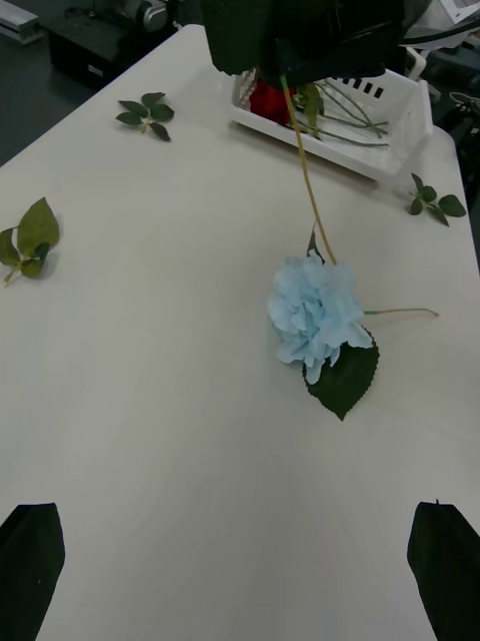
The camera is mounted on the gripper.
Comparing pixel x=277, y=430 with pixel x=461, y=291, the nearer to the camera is pixel x=277, y=430.
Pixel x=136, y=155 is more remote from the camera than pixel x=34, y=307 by 19.1 centimeters.
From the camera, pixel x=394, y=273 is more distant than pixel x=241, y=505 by 25.1 centimeters.
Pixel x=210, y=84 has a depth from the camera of 79.5 centimeters.
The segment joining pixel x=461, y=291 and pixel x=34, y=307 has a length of 60.8 centimeters.
